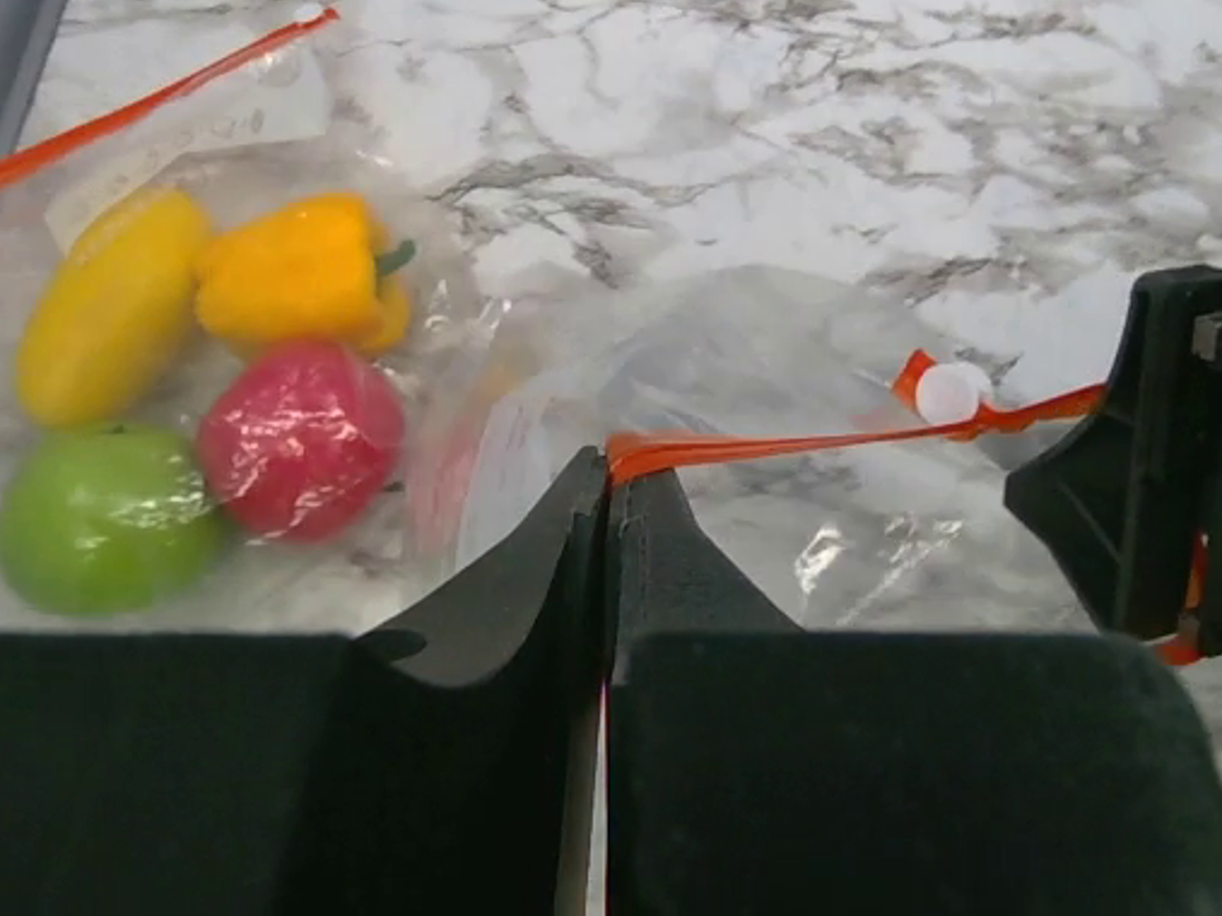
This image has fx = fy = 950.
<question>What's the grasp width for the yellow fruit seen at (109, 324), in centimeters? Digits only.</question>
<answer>5.9</answer>
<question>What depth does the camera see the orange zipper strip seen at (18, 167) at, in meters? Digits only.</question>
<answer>0.435</answer>
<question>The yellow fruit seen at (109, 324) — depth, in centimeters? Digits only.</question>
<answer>38.3</answer>
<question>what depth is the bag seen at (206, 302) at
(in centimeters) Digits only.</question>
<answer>39.4</answer>
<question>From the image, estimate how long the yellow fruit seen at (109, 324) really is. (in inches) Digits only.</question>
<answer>4.4</answer>
